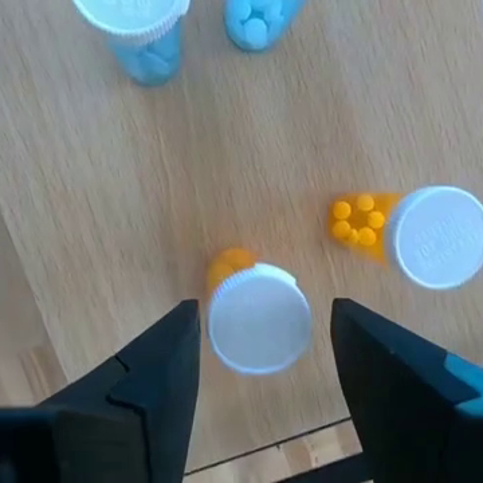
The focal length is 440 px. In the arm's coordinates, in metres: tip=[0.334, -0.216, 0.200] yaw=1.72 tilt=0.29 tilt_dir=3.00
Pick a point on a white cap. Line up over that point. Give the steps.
White cap: at (259, 319)
Going straight down, the gripper lands at: (274, 315)
Offset right in the image ~ -0.004 m
Offset up in the image ~ -0.001 m
Image right, in the arm's axes = (cos(yaw), sin(yaw)) = (cos(1.72), sin(1.72)) = (-0.149, 0.989)
Image up, in the arm's axes = (-sin(yaw), cos(yaw)) = (-0.989, -0.149)
Move = offset right * image right + offset up * image up = -0.004 * (-0.149, 0.989) + (-0.001) * (-0.989, -0.149) = (0.002, -0.004) m
New position = tip + move = (0.334, -0.216) + (0.002, -0.004) = (0.336, -0.220) m
Length of the move = sqrt(0.002**2 + (-0.004)**2) = 0.004 m
Lined up already (within 0.02 m)? 0.004 < 0.02, so yes
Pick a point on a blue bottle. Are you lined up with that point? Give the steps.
Blue bottle: at (259, 19)
Going straight down, the gripper lands at: (274, 315)
Offset right in the image ~ 0.001 m
Offset up in the image ~ 0.090 m
Image right, in the arm's axes = (cos(yaw), sin(yaw)) = (cos(1.72), sin(1.72)) = (-0.149, 0.989)
Image up, in the arm's axes = (-sin(yaw), cos(yaw)) = (-0.989, -0.149)
Move = offset right * image right + offset up * image up = 0.001 * (-0.149, 0.989) + 0.090 * (-0.989, -0.149) = (-0.089, -0.012) m
New position = tip + move = (0.334, -0.216) + (-0.089, -0.012) = (0.245, -0.228) m
Length of the move = sqrt((-0.089)**2 + (-0.012)**2) = 0.090 m
Lined up (within 0.02 m)? 0.090 >= 0.02, so no
